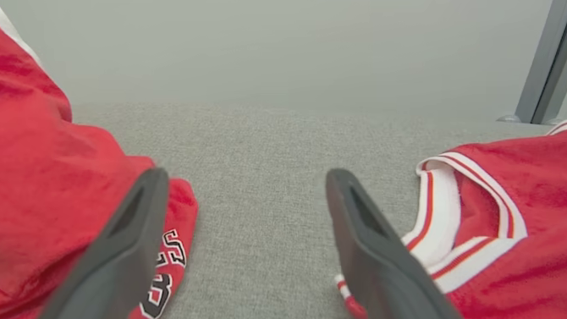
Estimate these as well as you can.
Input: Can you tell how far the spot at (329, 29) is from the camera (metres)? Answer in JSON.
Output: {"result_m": 0.668}
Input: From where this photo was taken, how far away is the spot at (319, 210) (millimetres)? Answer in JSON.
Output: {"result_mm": 271}
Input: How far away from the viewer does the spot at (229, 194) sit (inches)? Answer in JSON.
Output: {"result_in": 11.2}
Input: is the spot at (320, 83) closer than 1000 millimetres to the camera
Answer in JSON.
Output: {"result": true}
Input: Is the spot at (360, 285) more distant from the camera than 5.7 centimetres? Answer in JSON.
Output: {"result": true}
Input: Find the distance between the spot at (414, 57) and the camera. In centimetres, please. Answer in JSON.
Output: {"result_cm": 67.2}
